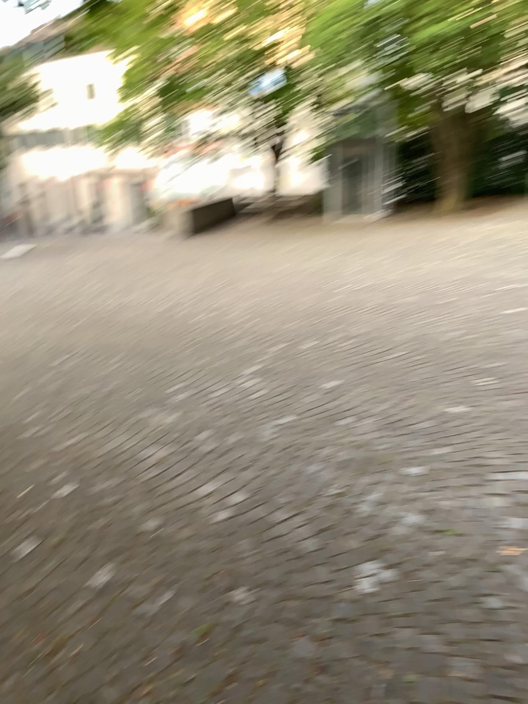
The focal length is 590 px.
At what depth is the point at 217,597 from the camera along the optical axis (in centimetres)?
239

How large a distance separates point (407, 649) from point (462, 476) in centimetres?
119

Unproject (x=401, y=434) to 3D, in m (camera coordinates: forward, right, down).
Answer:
(3.61, 0.84, 0.52)

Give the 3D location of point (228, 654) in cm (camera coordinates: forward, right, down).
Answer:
(211, -13, 109)

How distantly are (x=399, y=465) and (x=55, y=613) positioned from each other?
186cm

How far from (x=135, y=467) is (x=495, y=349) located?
10.4 feet

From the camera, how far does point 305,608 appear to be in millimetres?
2281

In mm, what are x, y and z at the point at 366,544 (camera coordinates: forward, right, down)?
(2600, 447, 864)

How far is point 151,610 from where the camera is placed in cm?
237

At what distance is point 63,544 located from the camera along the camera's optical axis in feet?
9.42

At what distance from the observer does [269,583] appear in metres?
2.44

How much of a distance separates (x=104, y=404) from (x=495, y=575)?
10.5 ft

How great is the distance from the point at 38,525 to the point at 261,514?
3.86 ft

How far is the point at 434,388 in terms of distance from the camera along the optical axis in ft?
14.1

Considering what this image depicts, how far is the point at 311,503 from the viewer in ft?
9.75

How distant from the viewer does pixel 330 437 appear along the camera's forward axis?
3689 millimetres

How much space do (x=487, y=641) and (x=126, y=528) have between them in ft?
5.65

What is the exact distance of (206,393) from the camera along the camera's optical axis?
470 cm
